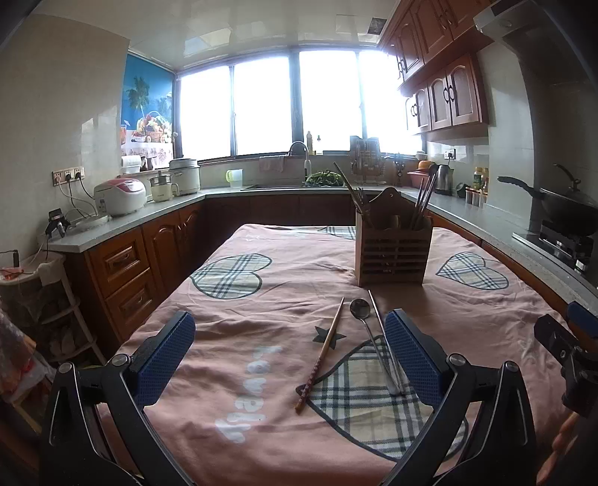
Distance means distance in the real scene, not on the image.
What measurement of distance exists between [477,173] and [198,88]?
2748 millimetres

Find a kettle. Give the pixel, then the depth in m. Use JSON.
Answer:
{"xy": [443, 180], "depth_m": 1.342}

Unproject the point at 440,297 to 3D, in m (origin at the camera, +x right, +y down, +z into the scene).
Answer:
(0.282, 0.096, 0.353)

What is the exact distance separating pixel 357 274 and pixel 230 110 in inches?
90.75

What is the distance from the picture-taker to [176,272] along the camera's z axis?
1.304m

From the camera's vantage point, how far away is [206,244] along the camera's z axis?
1681mm

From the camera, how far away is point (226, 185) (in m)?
2.141

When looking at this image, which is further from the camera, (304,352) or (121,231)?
(121,231)

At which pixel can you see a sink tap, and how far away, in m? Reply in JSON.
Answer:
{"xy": [307, 167], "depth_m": 1.864}

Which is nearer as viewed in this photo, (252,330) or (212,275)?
(252,330)

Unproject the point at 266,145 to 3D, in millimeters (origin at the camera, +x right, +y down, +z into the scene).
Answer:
(-216, -1006, 2167)

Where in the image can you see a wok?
(560,206)

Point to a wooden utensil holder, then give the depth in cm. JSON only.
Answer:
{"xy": [392, 246], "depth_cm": 39.2}

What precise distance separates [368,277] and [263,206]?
1.257 metres

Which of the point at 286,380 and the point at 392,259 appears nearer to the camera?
the point at 286,380

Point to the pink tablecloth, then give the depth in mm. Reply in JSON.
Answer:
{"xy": [261, 299], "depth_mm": 392}

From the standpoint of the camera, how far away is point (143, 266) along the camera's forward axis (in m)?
1.005

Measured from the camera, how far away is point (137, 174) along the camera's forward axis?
4.921ft

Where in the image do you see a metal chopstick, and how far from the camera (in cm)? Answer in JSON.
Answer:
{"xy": [377, 312], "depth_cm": 33.6}

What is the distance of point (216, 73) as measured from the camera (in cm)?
192.9

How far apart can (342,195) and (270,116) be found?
124.7 centimetres

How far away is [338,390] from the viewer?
21.2 cm

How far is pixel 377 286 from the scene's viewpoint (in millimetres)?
414
